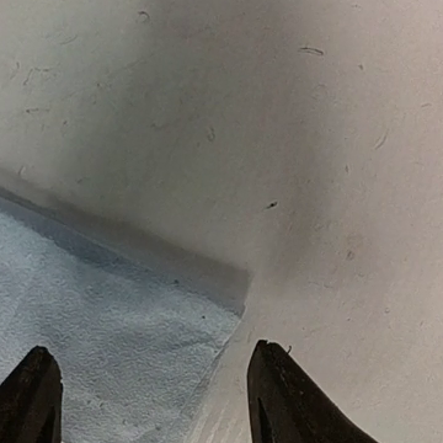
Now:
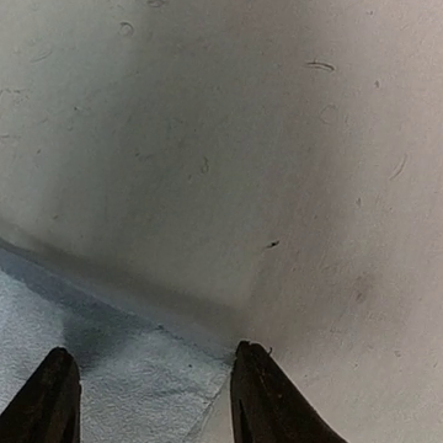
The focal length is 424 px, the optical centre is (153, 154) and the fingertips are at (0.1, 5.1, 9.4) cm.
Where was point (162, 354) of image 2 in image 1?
[176, 308]
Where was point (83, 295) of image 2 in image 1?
[106, 252]
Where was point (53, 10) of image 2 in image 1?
[79, 0]
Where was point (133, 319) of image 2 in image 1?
[151, 273]
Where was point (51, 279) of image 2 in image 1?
[77, 237]
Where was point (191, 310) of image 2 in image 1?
[202, 265]
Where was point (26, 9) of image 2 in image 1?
out of view
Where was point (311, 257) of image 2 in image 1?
[306, 217]
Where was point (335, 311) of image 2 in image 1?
[328, 268]
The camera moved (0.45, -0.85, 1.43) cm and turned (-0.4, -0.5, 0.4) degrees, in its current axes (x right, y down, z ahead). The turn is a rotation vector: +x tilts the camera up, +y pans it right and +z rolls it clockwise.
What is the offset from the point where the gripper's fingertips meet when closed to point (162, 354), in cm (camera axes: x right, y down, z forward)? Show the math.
Match in image 1: (176, 308)
Lens distortion: too large to triangulate
Depth by eye ≈ 9.7 cm
Right of the camera ≈ 0.2 cm
Down from the camera ≈ 5.0 cm
From the fingertips = (right, down, depth) - fingertips = (0.2, 5.0, 9.7) - (0.1, 5.1, 9.4) = (0.1, -0.1, 0.3) cm
Between the fingers? yes
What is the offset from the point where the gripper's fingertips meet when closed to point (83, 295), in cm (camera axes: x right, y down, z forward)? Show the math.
Match in image 1: (106, 252)
Lens distortion: too large to triangulate
Depth by eye ≈ 9.9 cm
Right of the camera ≈ -1.7 cm
Down from the camera ≈ 3.5 cm
From the fingertips = (right, down, depth) - fingertips = (-1.7, 3.5, 9.9) - (0.1, 5.1, 9.4) = (-1.8, -1.6, 0.5) cm
Between the fingers? maybe
